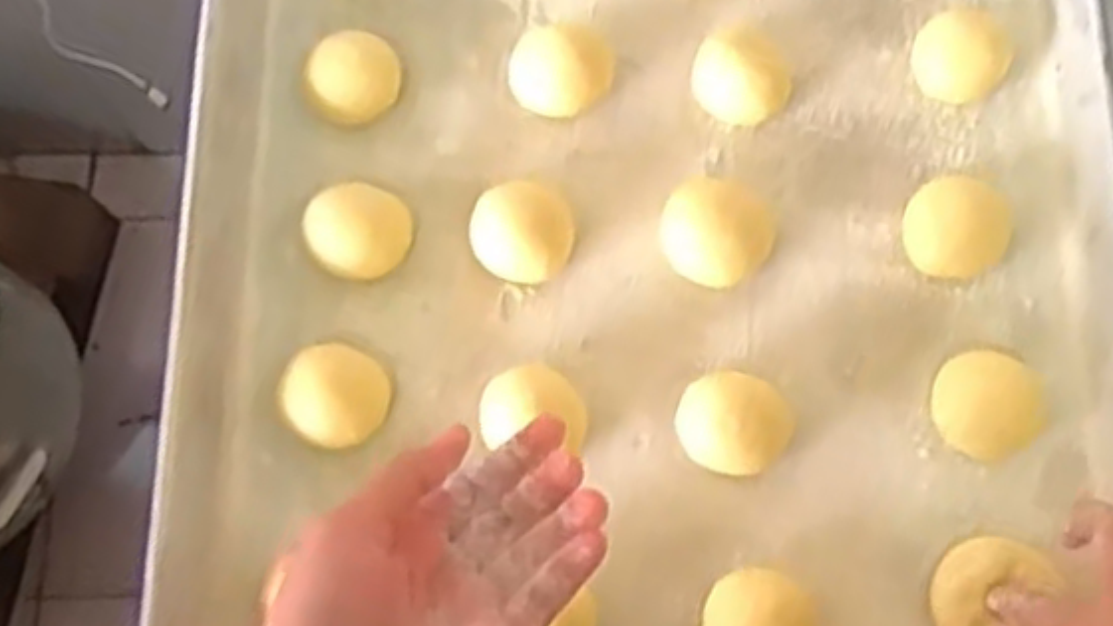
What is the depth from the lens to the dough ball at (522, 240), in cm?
55.2
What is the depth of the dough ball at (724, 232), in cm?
55.9
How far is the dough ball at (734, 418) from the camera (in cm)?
52.9
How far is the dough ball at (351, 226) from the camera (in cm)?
55.2
